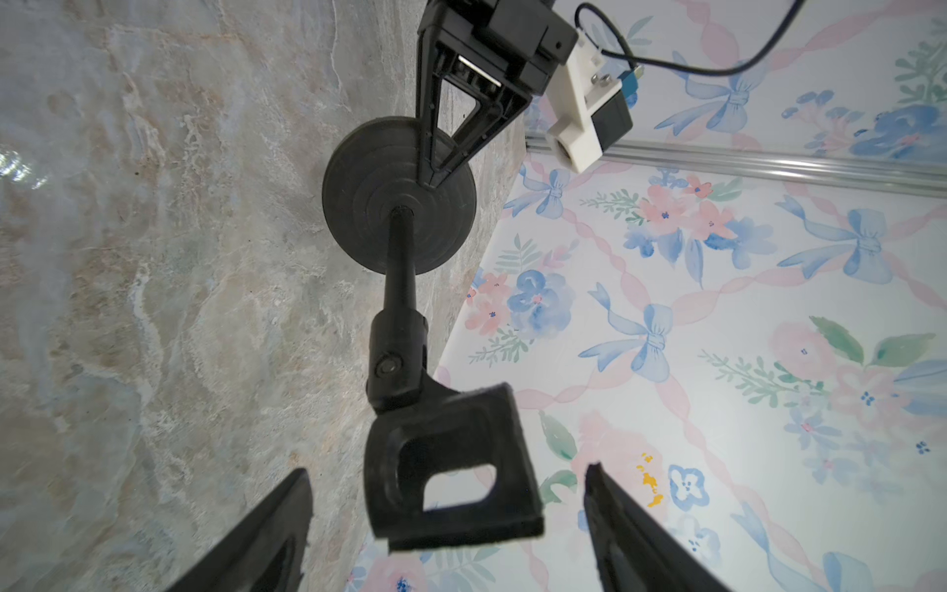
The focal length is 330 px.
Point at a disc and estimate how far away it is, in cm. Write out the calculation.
Pixel: (370, 183)
Opposite edges: (336, 148), (456, 250)
Span in the image = √((456 - 336)² + (250 - 148)²) = 157 px
Real span ≈ 10.6 cm
Depth = focal length × real span / span in the image = 330 × 10.6 / 157 = 22.3 cm
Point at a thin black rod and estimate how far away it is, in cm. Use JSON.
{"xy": [399, 270], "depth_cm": 17.2}
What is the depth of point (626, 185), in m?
0.754
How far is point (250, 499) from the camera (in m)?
0.334
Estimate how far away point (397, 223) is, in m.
0.218
